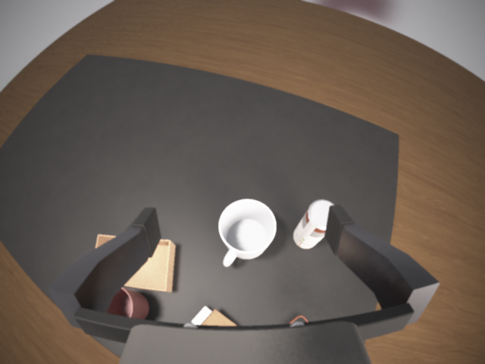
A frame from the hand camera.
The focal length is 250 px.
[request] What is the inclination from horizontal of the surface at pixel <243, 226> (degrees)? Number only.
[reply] 0
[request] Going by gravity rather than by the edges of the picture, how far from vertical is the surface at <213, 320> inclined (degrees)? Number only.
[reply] 74
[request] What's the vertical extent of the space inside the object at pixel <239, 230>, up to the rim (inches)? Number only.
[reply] 3
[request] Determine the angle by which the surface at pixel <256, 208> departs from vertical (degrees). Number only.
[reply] 4
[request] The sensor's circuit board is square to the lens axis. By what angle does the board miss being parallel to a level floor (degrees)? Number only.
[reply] 29
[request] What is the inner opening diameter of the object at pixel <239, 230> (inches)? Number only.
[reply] 4
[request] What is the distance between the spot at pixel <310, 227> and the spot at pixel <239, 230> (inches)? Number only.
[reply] 6
